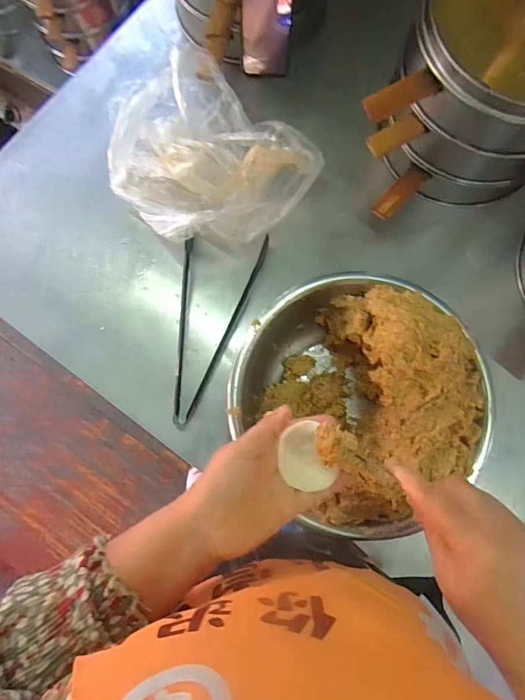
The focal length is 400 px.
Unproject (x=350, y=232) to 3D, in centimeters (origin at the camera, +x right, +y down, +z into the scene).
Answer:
(13.0, -17.4, 59.4)

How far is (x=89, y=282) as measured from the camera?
58.3 centimetres

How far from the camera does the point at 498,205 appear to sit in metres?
0.583

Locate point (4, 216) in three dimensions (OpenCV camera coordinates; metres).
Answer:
(-0.378, -0.196, 0.589)

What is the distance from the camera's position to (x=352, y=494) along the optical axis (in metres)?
0.419

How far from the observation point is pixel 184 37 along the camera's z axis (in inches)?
25.80

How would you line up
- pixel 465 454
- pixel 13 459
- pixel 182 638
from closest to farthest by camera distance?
1. pixel 182 638
2. pixel 465 454
3. pixel 13 459

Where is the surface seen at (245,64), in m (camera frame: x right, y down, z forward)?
(-0.026, -0.434, 0.612)

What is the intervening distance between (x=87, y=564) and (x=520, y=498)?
0.516 m

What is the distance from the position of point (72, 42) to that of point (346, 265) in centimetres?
89.9

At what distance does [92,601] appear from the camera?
262 mm

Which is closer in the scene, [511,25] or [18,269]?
[511,25]

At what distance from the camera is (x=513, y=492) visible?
52.1 centimetres

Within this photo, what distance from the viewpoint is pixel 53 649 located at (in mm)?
250

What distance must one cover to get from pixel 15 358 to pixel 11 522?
1.697ft

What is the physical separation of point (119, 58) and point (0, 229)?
0.332m

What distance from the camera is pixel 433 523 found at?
276mm

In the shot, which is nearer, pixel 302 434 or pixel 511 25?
pixel 302 434

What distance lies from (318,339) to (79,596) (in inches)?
15.25

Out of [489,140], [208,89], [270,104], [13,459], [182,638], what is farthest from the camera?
[13,459]

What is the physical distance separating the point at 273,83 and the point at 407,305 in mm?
442

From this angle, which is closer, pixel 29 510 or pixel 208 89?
pixel 208 89

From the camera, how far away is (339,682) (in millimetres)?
187
